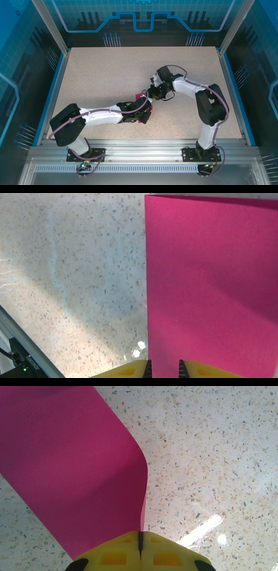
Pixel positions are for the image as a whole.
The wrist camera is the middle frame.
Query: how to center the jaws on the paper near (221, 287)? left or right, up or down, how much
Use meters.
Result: 0.030 m to the right / 0.015 m up
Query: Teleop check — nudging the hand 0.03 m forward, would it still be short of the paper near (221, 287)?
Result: yes
